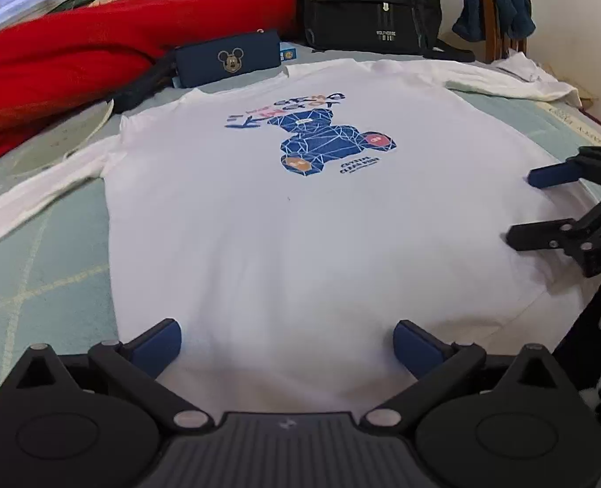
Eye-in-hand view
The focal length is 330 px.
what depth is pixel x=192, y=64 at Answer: 50.3 cm.
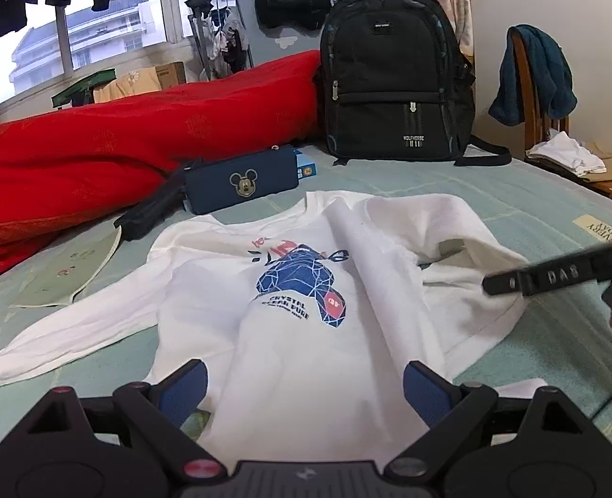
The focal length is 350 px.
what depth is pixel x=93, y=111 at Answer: 63.7 cm.
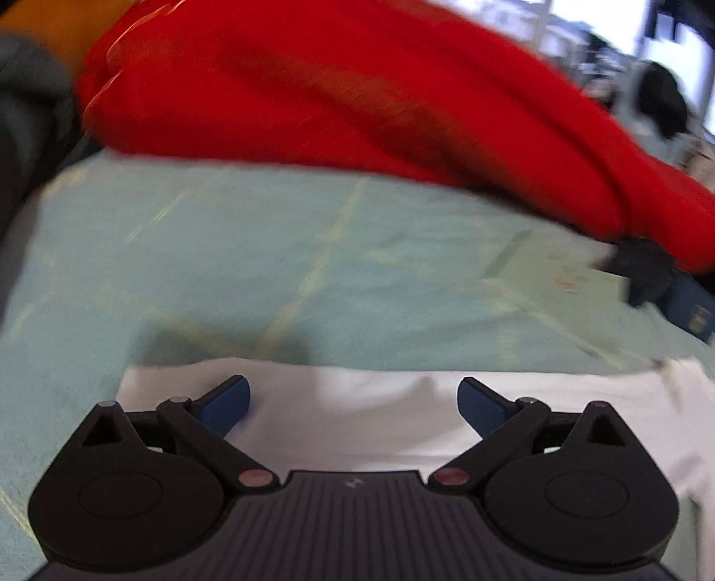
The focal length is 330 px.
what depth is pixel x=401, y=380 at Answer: 18.4 cm.
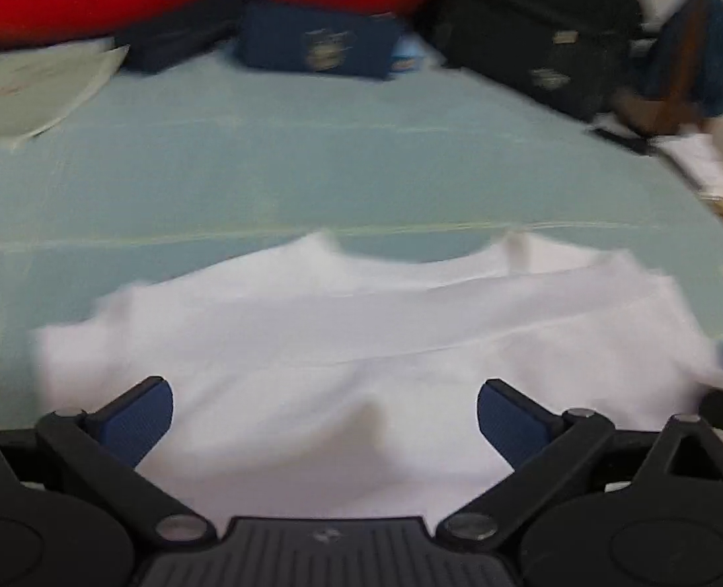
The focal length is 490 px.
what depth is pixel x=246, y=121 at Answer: 39.7 cm.
